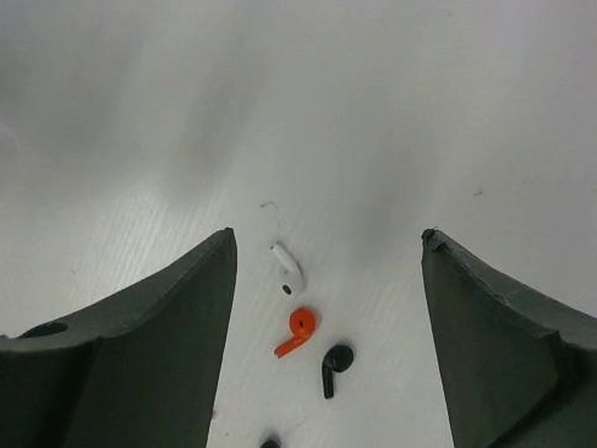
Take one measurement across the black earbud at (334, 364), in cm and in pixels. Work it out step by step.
True size ≈ 2.7 cm
Edge pixels: (323, 385), (346, 345)
Size in pixels = sqrt((346 - 323)^2 + (385 - 345)^2) = 46 px
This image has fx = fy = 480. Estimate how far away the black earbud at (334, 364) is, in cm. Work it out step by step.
Distance from the camera = focal length * true size / size in pixels = 480 * 2.7 / 46 = 28.2 cm
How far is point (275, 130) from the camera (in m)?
0.281
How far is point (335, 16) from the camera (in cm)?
28.3
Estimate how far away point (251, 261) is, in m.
0.279
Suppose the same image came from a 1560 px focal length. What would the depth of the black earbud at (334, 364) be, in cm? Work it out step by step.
Distance from the camera = focal length * true size / size in pixels = 1560 * 2.7 / 46 = 91.6 cm
